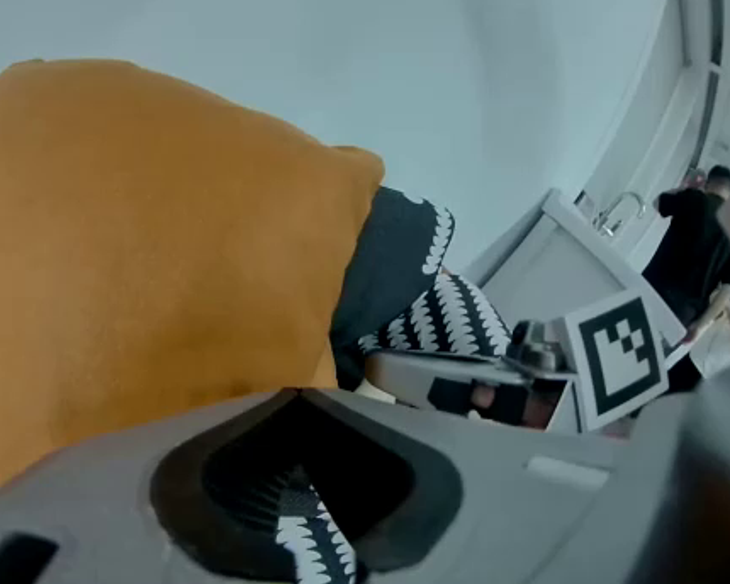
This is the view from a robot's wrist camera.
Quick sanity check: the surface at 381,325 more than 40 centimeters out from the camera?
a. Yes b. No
a. Yes
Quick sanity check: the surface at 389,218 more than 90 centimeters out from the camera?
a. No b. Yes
a. No
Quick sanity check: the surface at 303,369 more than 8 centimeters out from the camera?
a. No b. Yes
b. Yes
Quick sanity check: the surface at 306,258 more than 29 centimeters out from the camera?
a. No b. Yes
a. No
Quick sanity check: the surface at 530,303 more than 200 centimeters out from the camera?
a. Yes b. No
b. No
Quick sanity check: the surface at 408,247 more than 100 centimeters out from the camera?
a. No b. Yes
a. No
